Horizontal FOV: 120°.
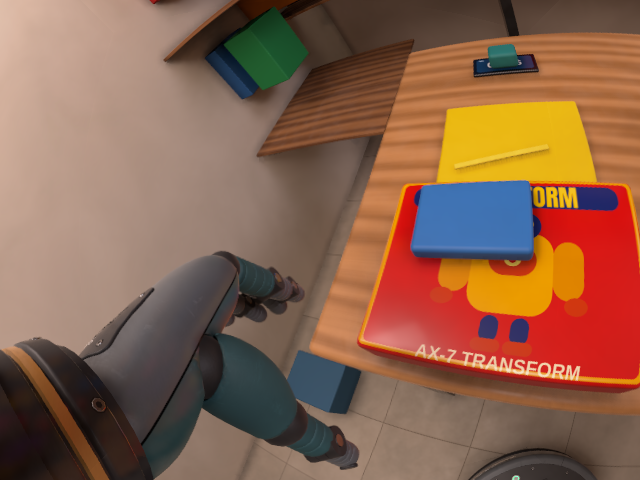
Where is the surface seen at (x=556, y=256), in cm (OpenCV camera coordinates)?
(23.0, 1.6, 23.6)

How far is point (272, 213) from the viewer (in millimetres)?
1200

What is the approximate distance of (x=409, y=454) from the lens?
822mm

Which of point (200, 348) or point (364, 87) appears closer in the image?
point (200, 348)

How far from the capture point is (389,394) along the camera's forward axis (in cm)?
98.1

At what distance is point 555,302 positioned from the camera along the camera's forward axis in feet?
0.715

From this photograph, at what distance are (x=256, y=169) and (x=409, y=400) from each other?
100.7 cm

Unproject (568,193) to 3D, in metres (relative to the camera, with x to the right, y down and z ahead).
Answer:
(0.270, -0.051, 0.255)

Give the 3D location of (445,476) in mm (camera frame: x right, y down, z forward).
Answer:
(401, 756, 718)

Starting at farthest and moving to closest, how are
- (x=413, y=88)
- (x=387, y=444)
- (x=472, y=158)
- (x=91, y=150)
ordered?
(x=387, y=444), (x=91, y=150), (x=413, y=88), (x=472, y=158)

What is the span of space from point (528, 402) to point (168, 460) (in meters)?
0.321

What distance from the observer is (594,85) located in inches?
13.29

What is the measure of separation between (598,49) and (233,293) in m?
0.781

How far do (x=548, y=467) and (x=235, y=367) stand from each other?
0.845m

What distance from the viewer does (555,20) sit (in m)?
0.902

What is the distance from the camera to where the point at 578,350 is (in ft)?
0.606

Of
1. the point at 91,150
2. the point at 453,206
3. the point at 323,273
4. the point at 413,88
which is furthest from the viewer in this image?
the point at 323,273

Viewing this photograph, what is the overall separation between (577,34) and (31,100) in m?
1.331

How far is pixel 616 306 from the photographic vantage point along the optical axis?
7.01 inches

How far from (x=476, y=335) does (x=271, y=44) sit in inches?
37.24

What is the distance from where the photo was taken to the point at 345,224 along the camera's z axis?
5.021 feet

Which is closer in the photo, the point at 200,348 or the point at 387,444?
the point at 200,348

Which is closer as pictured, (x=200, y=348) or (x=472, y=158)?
(x=200, y=348)
